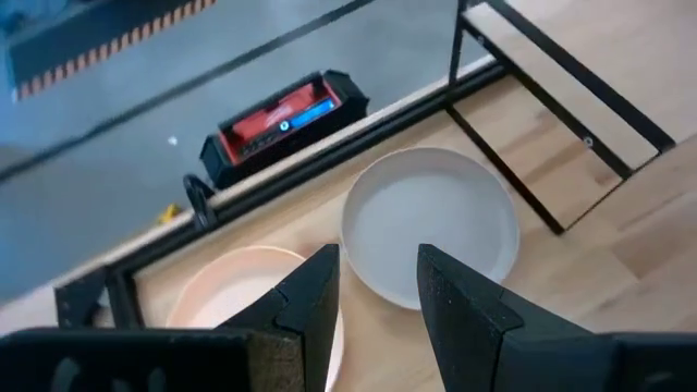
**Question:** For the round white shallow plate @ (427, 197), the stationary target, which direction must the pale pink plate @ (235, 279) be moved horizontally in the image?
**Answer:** Right.

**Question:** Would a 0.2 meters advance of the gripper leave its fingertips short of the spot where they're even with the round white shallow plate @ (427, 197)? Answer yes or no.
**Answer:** Yes.

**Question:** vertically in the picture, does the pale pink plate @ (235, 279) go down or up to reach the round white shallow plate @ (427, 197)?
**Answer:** Up.

